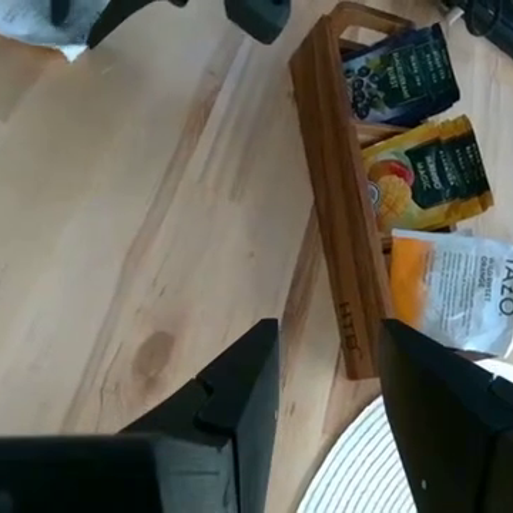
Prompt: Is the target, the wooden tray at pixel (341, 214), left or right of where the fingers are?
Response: right

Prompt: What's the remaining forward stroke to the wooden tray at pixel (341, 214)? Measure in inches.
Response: 7.6

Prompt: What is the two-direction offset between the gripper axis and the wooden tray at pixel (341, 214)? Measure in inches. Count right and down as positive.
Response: (0.8, 0.9)

